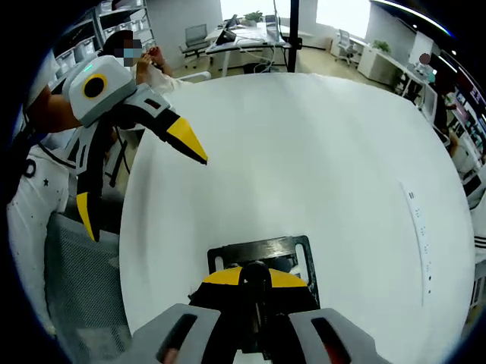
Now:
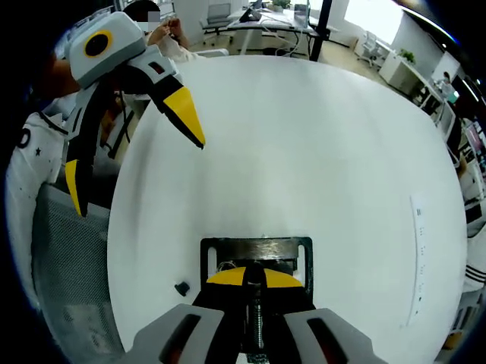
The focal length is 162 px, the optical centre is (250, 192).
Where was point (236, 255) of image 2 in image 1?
[239, 259]
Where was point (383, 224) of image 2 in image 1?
[377, 213]
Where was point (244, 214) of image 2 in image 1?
[244, 222]
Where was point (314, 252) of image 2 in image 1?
[311, 248]
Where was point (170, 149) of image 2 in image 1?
[169, 172]
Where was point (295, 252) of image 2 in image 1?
[292, 249]
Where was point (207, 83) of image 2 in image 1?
[196, 107]
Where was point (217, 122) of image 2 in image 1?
[209, 144]
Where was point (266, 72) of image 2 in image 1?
[248, 91]
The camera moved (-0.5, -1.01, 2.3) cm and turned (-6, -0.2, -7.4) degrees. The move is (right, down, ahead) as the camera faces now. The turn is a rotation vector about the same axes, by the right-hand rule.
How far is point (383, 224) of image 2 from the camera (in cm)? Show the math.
In image 1: (377, 213)
Lens distortion: too large to triangulate
Depth ≈ 19.8 cm
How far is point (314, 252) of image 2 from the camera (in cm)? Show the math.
In image 1: (311, 248)
Lens distortion: too large to triangulate
Depth ≈ 18.9 cm
